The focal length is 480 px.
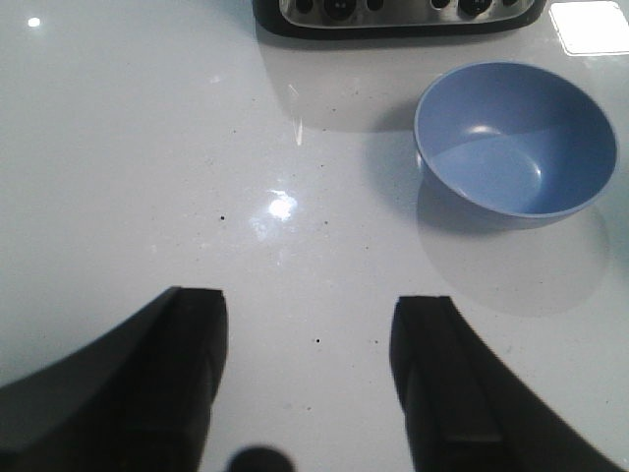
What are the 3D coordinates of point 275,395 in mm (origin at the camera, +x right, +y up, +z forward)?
(-24, -111, 297)

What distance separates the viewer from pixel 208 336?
9.6cm

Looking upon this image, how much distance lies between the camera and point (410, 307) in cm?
10.5

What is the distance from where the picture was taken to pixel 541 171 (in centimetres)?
37.2

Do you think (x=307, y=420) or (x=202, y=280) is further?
(x=202, y=280)

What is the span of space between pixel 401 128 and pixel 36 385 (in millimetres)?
361

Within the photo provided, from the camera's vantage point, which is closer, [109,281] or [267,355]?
[267,355]

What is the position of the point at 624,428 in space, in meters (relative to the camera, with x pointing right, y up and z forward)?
(0.182, -0.126, 0.284)

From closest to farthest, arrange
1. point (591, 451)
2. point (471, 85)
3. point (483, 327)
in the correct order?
point (591, 451) < point (483, 327) < point (471, 85)

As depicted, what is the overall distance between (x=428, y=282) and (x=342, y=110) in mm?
166

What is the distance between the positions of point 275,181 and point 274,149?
3.1cm

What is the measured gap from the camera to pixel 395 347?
4.21 inches

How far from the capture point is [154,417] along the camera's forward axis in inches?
3.04

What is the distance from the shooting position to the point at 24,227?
360 millimetres

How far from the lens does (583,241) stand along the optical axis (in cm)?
34.6

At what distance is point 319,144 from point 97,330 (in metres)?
0.21

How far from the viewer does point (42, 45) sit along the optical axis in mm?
458

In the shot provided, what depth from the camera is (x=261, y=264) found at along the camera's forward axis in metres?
0.34

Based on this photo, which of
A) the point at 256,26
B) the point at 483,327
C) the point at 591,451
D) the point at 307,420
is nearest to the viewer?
the point at 591,451

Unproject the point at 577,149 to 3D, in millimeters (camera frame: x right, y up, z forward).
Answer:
(188, 46, 349)

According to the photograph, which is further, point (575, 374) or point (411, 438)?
point (575, 374)

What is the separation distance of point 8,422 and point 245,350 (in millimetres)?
254

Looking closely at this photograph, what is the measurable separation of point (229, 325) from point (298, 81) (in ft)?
0.74
